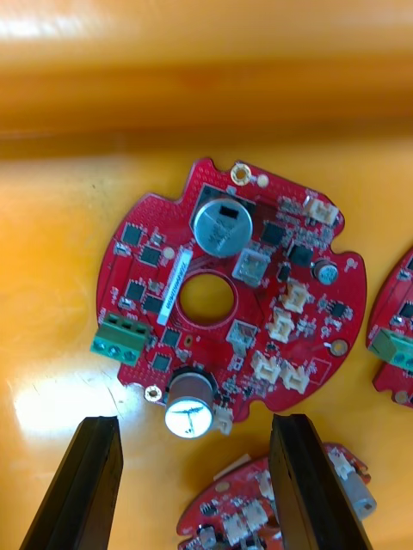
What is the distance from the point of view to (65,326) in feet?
0.394

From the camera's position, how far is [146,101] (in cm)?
9.9

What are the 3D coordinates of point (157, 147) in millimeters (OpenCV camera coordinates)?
(-12, -37, 104)

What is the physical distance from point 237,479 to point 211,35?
0.520 ft

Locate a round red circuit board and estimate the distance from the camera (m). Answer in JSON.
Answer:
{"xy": [249, 266], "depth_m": 0.111}

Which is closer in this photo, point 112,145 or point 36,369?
point 112,145

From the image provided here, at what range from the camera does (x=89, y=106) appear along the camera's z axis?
0.321ft

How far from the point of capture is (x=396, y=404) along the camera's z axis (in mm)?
153

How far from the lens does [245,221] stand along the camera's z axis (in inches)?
3.59

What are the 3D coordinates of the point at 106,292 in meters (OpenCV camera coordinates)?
(-0.031, 0.009, 0.116)

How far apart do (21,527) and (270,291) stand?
6.13 inches

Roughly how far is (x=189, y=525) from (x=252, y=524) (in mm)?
27

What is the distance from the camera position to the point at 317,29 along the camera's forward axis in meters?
0.098

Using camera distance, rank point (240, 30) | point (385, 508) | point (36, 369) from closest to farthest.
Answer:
point (240, 30) < point (36, 369) < point (385, 508)

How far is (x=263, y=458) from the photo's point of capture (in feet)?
0.440

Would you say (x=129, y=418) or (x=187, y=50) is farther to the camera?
(x=129, y=418)

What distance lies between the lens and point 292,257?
0.356 ft

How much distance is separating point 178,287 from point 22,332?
0.058 metres
